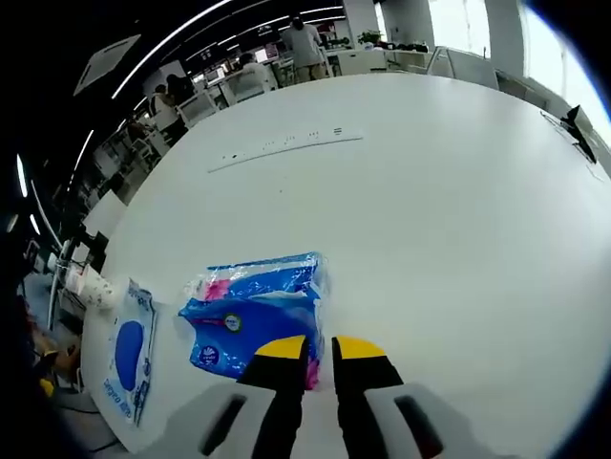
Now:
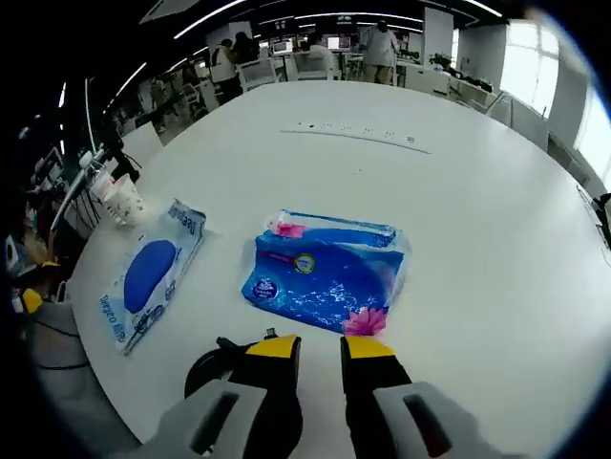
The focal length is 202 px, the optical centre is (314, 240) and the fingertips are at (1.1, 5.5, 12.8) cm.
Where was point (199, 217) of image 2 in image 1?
[146, 295]
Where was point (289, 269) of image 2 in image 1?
[222, 330]
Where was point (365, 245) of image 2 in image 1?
[280, 291]
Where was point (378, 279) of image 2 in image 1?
[304, 325]
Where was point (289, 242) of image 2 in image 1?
[211, 306]
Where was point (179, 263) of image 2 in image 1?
[145, 341]
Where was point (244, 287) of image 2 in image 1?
[192, 356]
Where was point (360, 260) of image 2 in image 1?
[278, 310]
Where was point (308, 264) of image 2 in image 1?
[236, 323]
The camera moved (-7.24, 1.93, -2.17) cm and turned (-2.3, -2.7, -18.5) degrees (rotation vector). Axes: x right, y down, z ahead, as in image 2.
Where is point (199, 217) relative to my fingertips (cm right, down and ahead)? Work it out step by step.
Match in image 1: (146, 295)
Lens distortion: too large to triangulate
Estimated depth ~ 21.1 cm
Right of the camera ~ -13.7 cm
Down from the camera ~ -2.7 cm
Offset = (right, down, depth) - fingertips = (-13.7, -2.7, 21.1) - (1.1, 5.5, 12.8) = (-14.8, -8.2, 8.3) cm
Between the fingers? no
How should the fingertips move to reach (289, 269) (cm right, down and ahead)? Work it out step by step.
Match in image 1: (222, 330)
Lens distortion: too large to triangulate
Estimated depth ~ 18.1 cm
Right of the camera = (x - centre x) * depth / focal length = (289 - 314) * 18.1 / 202 = -2.2 cm
Down from the camera = (y - centre y) * depth / focal length = (269 - 240) * 18.1 / 202 = 2.6 cm
Offset = (right, down, depth) - fingertips = (-2.2, 2.6, 18.1) - (1.1, 5.5, 12.8) = (-3.3, -2.9, 5.3) cm
Between the fingers? no
